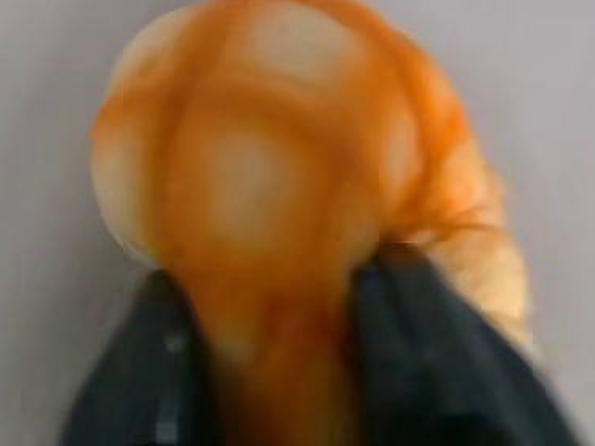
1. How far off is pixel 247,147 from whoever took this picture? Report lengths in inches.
2.9 in.
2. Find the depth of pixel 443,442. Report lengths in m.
0.065 m.
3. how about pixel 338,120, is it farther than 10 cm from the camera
No.
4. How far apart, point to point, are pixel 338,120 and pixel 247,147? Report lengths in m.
0.012 m.
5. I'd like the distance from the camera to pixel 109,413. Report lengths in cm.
6.3 cm.
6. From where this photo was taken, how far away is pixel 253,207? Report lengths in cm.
7.3 cm.
